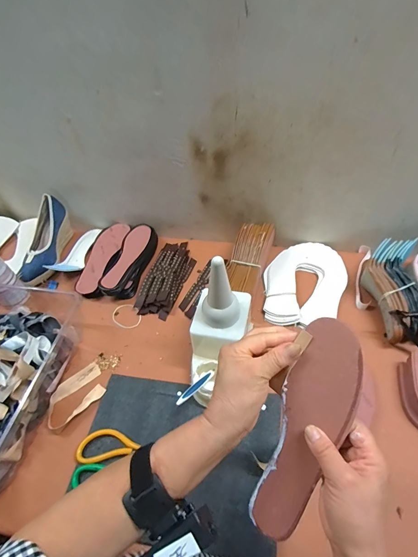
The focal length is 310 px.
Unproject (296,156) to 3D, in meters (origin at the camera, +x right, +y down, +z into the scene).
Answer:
(0.182, -0.250, 0.643)

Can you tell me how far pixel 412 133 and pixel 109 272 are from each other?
682 millimetres

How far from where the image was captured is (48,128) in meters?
0.706

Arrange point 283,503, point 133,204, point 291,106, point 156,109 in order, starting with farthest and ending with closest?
1. point 133,204
2. point 156,109
3. point 291,106
4. point 283,503

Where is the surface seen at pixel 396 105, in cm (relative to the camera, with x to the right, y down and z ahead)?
(32.8, -30.1, 54.4)

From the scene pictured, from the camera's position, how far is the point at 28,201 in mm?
865

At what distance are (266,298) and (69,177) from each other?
1.881ft

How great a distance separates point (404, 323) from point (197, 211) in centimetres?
53.5

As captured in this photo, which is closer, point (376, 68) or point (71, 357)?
point (376, 68)

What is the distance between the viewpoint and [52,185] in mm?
814

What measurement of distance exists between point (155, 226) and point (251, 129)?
0.376 m

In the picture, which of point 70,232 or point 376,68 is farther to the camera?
point 70,232

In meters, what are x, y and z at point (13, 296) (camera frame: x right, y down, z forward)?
(-0.452, 0.045, 0.728)

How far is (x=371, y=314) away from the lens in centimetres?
65.8

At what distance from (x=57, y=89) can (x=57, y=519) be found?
0.716 m

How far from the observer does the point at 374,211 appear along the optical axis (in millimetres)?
709

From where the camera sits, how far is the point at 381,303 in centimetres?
61.8

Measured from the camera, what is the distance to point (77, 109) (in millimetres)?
680

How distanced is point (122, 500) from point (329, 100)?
657 millimetres

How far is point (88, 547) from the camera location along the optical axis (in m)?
0.252

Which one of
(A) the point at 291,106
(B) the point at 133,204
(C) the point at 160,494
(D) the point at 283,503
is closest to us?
(C) the point at 160,494

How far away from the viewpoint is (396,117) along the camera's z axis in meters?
0.557
